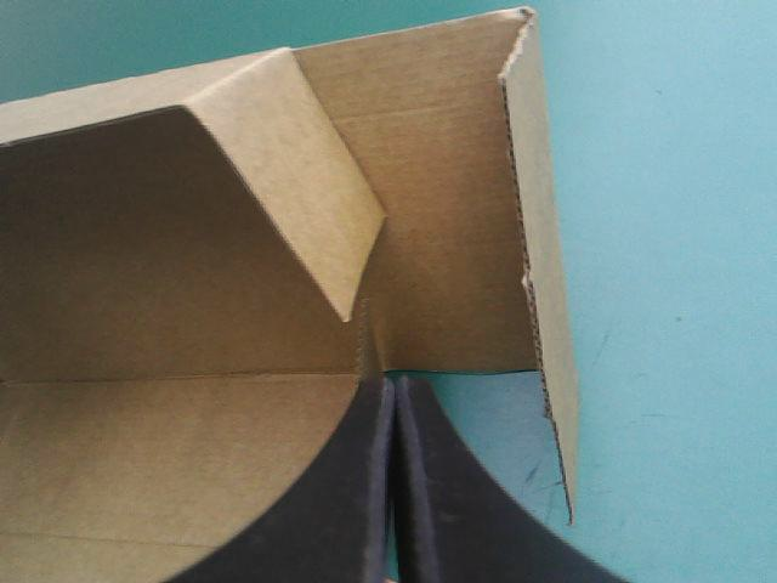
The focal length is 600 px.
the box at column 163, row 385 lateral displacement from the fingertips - 0.137 meters to the left
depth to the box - 0.365 meters
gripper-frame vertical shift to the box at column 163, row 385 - 0.125 meters down
